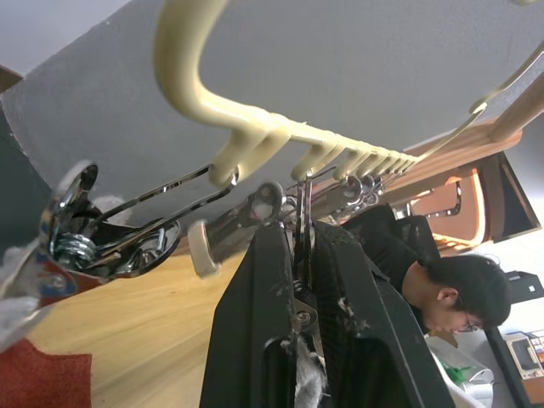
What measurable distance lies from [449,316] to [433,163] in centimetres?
56.3

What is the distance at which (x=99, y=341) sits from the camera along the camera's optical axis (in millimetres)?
285

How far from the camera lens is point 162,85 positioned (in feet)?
0.218

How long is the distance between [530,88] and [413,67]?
40.8 cm

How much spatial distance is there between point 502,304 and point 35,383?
38.52 inches

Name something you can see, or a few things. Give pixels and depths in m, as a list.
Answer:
- person [442, 289]: 0.848 m

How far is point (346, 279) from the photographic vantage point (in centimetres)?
6.8

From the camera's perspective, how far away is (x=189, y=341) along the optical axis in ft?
1.273

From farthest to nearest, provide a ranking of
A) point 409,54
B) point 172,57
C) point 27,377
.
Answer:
1. point 409,54
2. point 27,377
3. point 172,57

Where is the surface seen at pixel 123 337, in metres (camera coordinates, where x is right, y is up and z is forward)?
(-0.131, -0.129, 0.309)

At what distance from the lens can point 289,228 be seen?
0.316 ft

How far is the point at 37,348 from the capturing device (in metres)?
0.241

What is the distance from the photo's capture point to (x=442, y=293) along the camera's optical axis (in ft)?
2.779

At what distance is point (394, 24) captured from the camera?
736 millimetres

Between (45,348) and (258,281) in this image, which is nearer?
(258,281)

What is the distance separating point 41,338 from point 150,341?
110 mm

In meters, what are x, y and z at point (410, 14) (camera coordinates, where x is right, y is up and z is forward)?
(0.319, 0.401, 0.723)

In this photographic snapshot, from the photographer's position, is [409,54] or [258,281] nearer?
[258,281]
